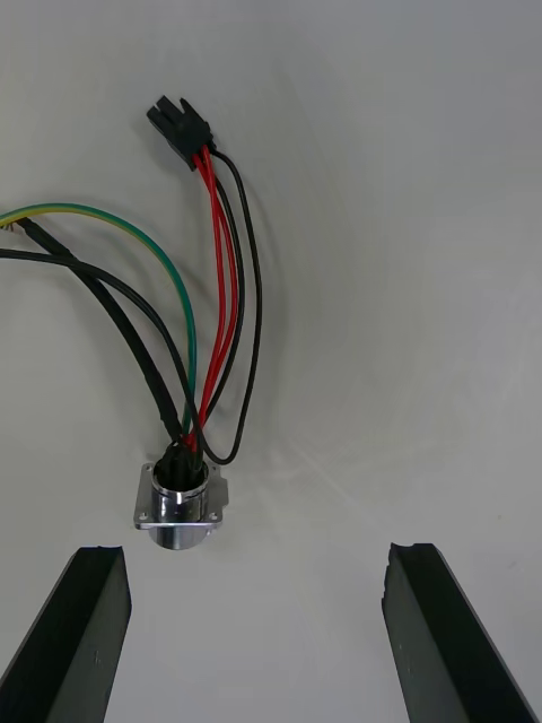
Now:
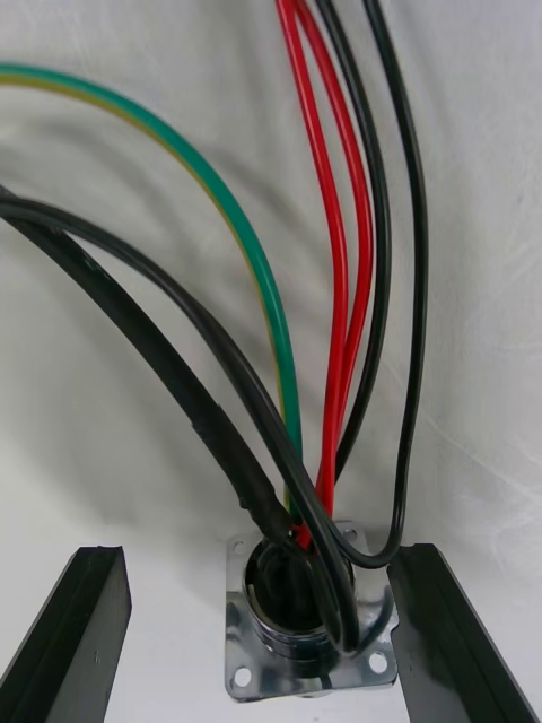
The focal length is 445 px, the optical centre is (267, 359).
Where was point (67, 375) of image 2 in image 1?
[85, 363]
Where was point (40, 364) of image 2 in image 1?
[73, 355]
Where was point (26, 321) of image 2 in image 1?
[72, 333]
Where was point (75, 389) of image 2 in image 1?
[88, 371]
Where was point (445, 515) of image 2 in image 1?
[260, 463]
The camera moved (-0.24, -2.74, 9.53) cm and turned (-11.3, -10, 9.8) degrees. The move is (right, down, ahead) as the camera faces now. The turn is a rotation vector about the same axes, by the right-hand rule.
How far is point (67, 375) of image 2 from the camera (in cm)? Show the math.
In image 1: (85, 363)
Lens distortion: small
With the camera's turn undone = (85, 363) rotated by (11.3, 10, -9.8) degrees = (165, 300)
Shift in x = 165 − 67 = 98 px
Pixels from centre = 165 − 267 = -102 px
Depth = (focal length × move right − pixels from centre × move ahead) / shift = (445 × (-0.24) − (-102) × 9.53) / 98 = (-106.8 − (-972.06)) / 98 = 865.26 / 98 = 8.8 cm
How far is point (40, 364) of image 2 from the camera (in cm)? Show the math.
In image 1: (73, 355)
Lens distortion: small
With the camera's turn undone = (73, 355) rotated by (11.3, 10, -9.8) degrees = (152, 295)
Shift in x = 152 − 40 = 112 px
Pixels from centre = 152 − 267 = -115 px
Depth = (focal length × move right − pixels from centre × move ahead) / shift = (445 × (-0.24) − (-115) × 9.53) / 112 = (-106.8 − (-1095.95)) / 112 = 989.15 / 112 = 8.8 cm
